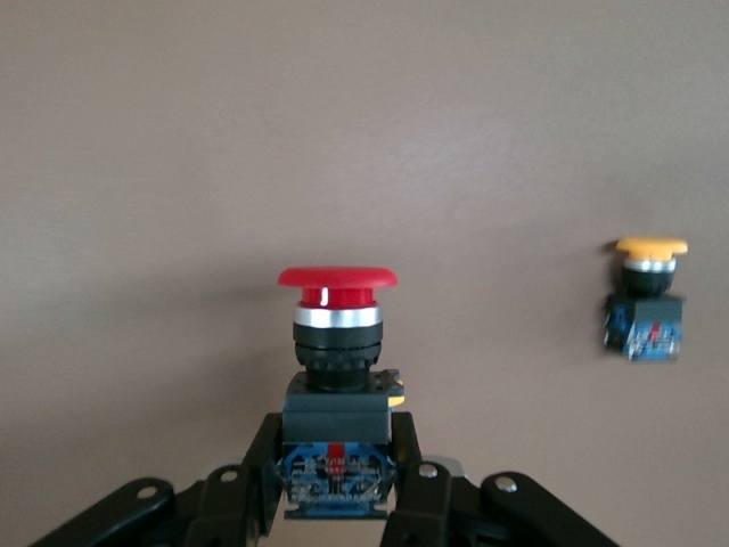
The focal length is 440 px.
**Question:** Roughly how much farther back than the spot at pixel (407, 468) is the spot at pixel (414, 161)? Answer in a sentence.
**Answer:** The extra depth of the spot at pixel (414, 161) over the spot at pixel (407, 468) is 0.161 meters.

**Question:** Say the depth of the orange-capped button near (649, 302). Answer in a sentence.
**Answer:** The depth of the orange-capped button near (649, 302) is 0.274 meters.

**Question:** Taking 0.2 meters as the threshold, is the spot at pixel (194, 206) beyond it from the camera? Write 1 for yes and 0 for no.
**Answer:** 1

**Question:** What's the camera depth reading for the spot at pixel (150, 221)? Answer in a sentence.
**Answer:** In camera coordinates, the spot at pixel (150, 221) has a depth of 0.279 meters.

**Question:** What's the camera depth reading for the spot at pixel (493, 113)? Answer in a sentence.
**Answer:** Relative to the camera, the spot at pixel (493, 113) sits at a depth of 0.281 meters.

